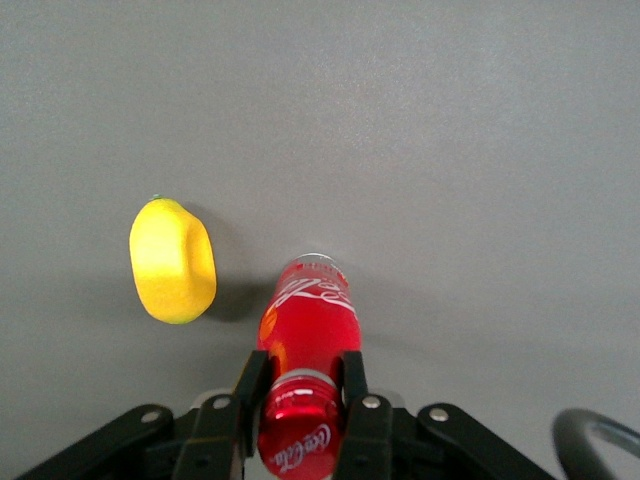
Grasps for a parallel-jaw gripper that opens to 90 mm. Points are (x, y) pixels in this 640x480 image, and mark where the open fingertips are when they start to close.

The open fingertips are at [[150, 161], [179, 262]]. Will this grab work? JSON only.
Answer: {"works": false, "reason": "finger_hits_object"}

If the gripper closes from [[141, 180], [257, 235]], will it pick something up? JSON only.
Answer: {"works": false, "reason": "slips"}

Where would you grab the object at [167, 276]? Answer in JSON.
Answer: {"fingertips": [[119, 233], [235, 284]]}

